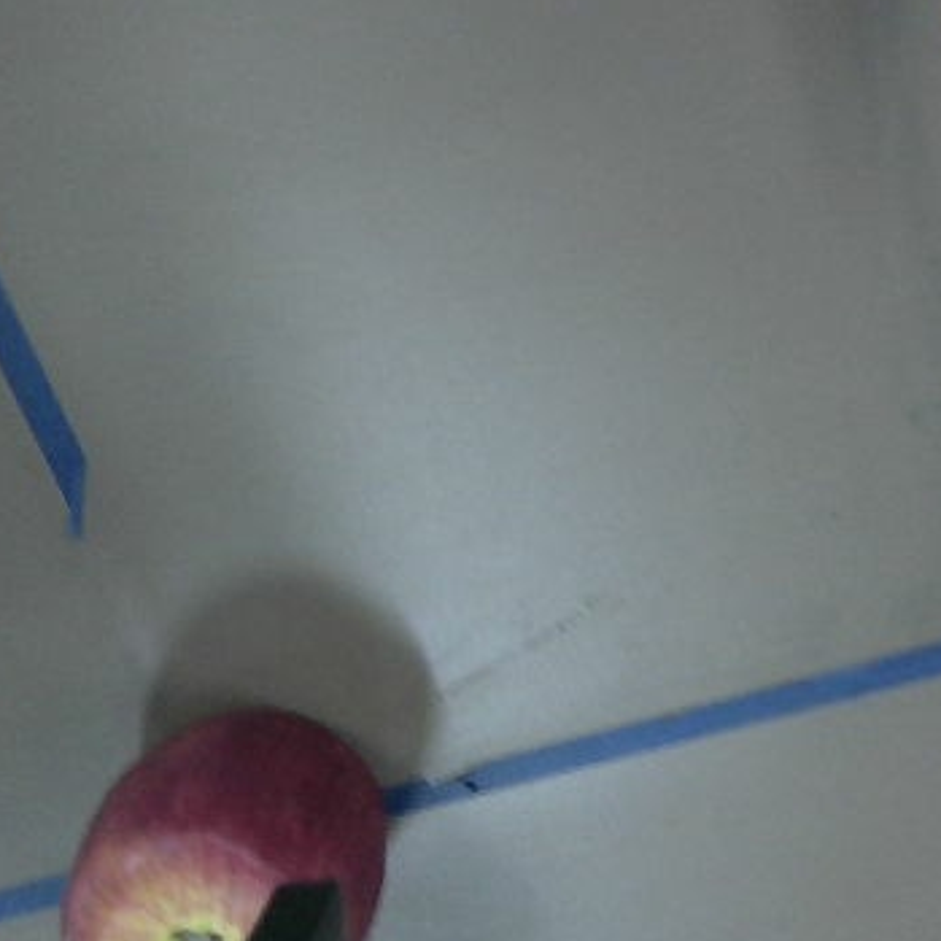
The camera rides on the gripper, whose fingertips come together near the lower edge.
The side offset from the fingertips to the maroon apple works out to 4.0 inches left.
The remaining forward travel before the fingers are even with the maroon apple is 5.3 inches.
